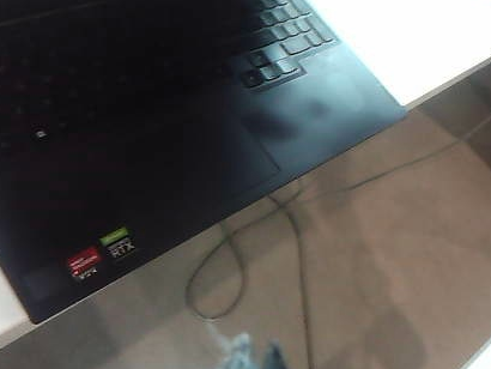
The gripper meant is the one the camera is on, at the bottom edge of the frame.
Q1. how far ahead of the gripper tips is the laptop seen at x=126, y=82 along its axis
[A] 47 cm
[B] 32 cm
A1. [B] 32 cm

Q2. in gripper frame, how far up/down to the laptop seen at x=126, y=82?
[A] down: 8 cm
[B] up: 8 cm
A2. [A] down: 8 cm

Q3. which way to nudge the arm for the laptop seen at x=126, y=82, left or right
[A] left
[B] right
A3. [A] left

